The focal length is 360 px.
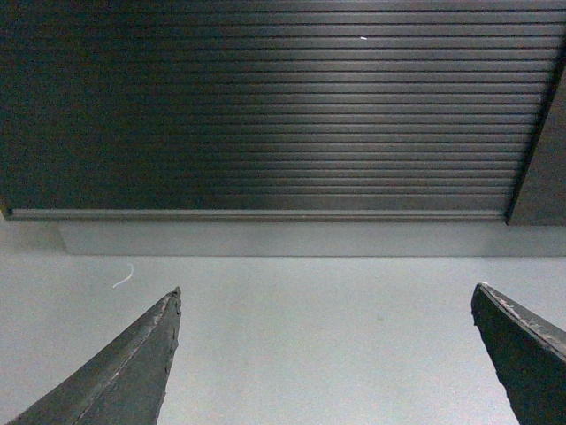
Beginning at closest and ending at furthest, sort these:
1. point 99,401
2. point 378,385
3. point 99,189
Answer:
1. point 99,401
2. point 378,385
3. point 99,189

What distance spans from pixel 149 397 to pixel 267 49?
2.586 ft

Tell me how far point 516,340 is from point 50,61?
0.977 metres

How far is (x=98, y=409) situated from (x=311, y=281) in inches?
37.55

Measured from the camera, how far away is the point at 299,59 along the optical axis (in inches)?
30.28

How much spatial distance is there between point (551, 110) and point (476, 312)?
2.998 ft

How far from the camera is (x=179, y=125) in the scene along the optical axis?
844 millimetres

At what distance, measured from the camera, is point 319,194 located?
36.49 inches

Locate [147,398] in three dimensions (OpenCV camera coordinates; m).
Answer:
(-0.033, 0.042, 0.082)

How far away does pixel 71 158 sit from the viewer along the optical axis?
0.894 metres

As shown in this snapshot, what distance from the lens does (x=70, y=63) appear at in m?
0.776

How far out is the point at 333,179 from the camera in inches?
35.65

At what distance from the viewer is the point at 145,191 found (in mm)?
936

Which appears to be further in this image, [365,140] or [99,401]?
[365,140]

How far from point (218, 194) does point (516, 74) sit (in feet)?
2.436

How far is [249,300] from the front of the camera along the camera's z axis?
0.938 metres

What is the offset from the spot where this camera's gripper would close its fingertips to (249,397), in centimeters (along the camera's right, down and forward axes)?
(-8.9, 33.0, 60.2)

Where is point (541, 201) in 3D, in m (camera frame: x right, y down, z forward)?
(0.641, -0.046, 0.900)

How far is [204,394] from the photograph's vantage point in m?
0.708

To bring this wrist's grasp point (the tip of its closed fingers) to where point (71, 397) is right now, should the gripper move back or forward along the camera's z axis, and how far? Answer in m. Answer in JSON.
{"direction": "back", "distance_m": 0.036}

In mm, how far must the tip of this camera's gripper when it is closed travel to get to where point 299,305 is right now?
845

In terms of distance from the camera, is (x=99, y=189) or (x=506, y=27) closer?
(x=506, y=27)

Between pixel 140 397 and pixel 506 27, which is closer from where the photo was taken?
pixel 140 397

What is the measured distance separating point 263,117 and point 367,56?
26.5 centimetres

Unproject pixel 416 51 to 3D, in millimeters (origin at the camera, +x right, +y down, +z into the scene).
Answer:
(270, -359, 756)

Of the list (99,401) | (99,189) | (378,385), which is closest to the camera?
(99,401)

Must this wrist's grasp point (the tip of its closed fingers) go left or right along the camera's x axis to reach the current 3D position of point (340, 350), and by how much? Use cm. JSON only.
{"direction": "right", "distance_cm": 10.6}
